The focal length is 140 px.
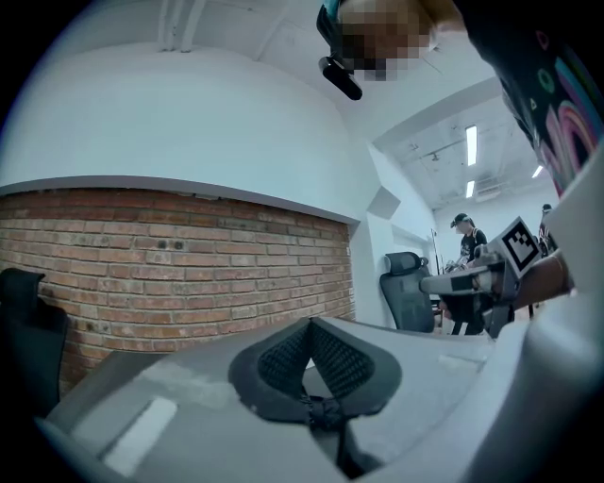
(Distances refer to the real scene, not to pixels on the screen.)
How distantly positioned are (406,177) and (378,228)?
272.4 cm

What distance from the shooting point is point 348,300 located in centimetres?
97.1

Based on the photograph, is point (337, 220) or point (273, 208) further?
point (337, 220)

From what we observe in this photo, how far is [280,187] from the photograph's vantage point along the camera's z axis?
65.5 centimetres

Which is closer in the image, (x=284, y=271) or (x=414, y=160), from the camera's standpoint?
(x=284, y=271)

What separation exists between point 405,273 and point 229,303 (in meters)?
1.14

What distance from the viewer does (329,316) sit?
849 millimetres

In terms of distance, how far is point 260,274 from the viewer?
2.170 feet

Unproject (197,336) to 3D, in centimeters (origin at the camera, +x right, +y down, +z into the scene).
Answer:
(-44.4, 37.9, 44.4)

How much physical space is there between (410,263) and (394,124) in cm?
118.9

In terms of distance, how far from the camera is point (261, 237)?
2.297 ft

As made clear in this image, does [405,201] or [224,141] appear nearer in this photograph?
[224,141]

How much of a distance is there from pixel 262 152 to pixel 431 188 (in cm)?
510.5

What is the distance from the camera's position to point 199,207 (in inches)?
21.58

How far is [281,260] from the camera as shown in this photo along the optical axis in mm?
738

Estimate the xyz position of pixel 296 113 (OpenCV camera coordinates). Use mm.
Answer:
(-63, -1003, 850)

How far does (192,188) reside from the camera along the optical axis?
1.535 ft
